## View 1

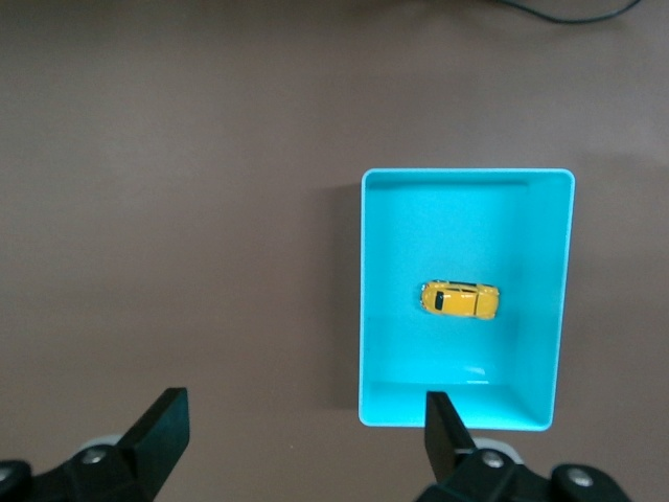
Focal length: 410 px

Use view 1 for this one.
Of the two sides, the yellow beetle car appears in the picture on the right.
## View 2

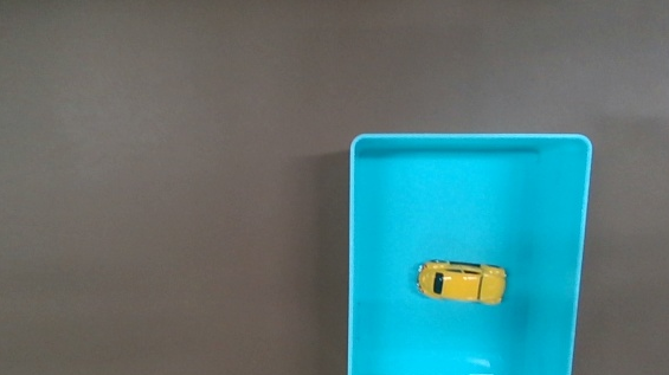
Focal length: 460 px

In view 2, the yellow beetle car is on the right.
